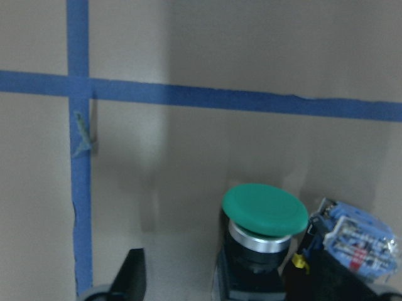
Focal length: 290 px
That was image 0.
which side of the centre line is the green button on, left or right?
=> right
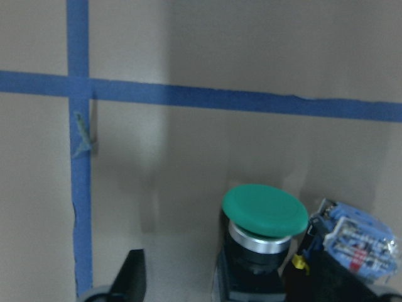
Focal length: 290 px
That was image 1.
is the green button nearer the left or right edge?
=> right
